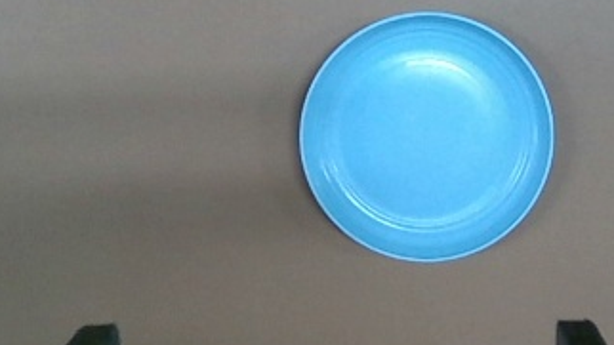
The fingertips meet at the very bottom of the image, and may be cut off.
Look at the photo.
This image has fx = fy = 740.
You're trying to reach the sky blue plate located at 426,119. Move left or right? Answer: Right
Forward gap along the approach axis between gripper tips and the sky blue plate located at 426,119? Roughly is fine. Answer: 425 millimetres
